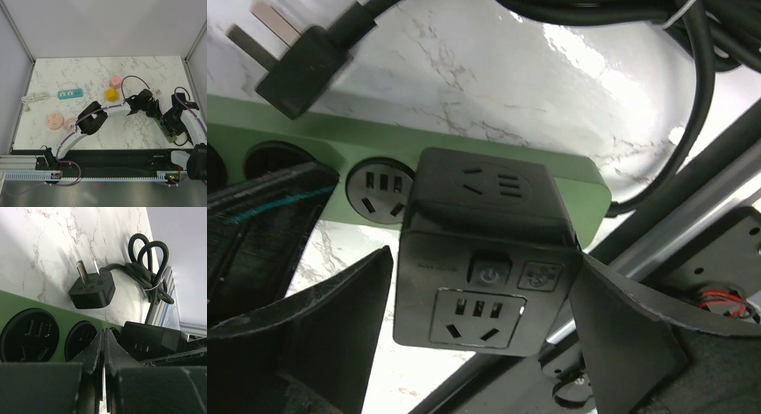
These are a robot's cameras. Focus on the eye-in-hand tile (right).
pixel (578, 395) distance from viewpoint:
29.6 cm.
extra depth of pixel (588, 84) over pixel (336, 35):
3.4 cm.
more distant: the socket near (317, 137) or the black block-shaped plug near (482, 250):
The socket.
real distance pixel (578, 395) to the black block-shaped plug near (482, 250):
25.5 cm.
distance from pixel (230, 99) to pixel (308, 103):
6.1 cm.
